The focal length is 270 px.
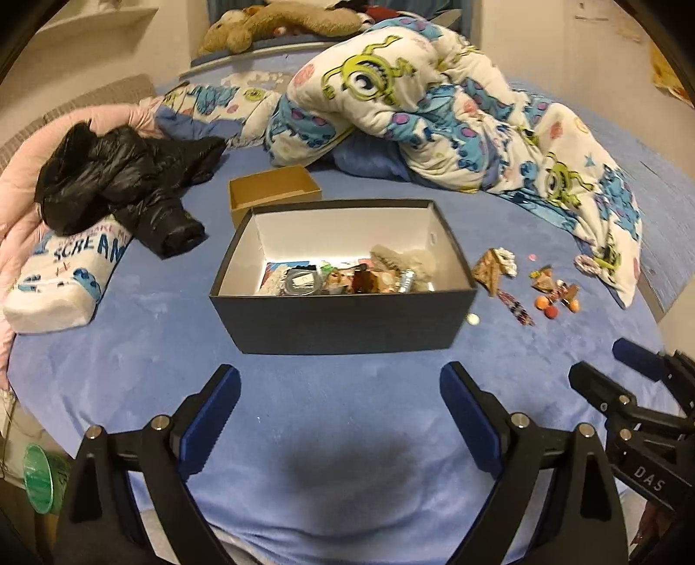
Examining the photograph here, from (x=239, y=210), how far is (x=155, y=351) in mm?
308

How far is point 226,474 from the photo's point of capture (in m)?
0.238

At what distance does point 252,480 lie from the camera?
0.774 ft

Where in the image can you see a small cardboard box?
[274,191]

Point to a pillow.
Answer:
[65, 277]

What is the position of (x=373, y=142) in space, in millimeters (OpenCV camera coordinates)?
(90, -408, 651)

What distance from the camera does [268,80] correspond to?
38.33 inches

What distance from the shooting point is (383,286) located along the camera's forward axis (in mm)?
357

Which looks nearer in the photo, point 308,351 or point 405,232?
point 308,351

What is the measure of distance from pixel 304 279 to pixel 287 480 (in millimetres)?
267

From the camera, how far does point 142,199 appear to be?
50.8 cm

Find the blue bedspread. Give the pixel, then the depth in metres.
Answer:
[348, 435], 0.281 metres

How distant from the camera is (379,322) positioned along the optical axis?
300 mm

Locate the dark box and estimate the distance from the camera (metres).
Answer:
[343,317], 0.293 metres

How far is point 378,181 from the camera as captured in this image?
27.96 inches

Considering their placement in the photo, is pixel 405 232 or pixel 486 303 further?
pixel 405 232

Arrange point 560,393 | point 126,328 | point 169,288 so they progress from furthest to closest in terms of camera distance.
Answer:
point 169,288 → point 126,328 → point 560,393

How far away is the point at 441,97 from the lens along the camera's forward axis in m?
0.562

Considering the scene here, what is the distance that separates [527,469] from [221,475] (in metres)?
0.317

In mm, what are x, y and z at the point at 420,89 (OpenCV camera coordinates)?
(199, -503, 507)

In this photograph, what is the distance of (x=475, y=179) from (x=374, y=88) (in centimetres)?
37.0
